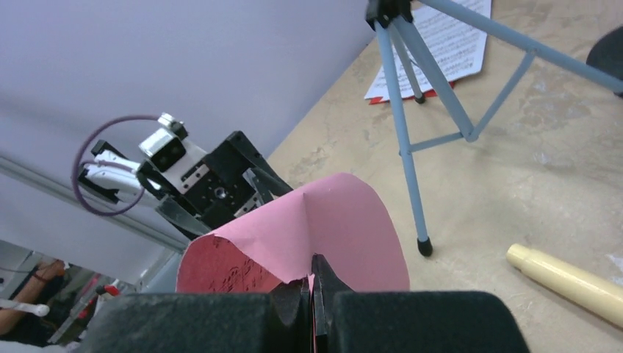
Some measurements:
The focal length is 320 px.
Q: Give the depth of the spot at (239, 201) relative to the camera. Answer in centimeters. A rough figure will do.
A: roughly 44 cm
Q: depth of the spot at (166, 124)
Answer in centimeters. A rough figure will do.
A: roughly 38 cm
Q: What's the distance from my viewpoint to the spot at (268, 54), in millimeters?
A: roughly 834 mm
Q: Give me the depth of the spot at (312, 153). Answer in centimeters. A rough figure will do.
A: roughly 80 cm
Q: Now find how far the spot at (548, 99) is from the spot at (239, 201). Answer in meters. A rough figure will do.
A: roughly 0.46 m
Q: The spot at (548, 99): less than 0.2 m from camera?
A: no
